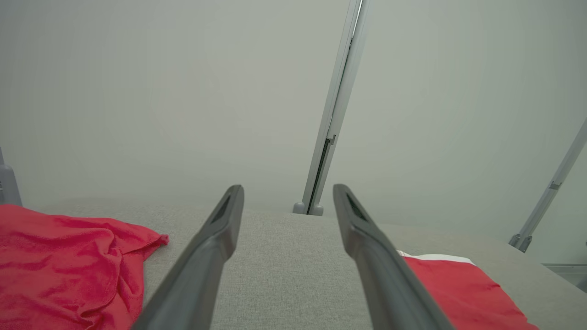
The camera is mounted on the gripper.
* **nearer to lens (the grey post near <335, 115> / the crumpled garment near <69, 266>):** The crumpled garment
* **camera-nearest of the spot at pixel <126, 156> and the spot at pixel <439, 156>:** The spot at pixel <126, 156>
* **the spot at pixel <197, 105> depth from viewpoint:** 65.9cm
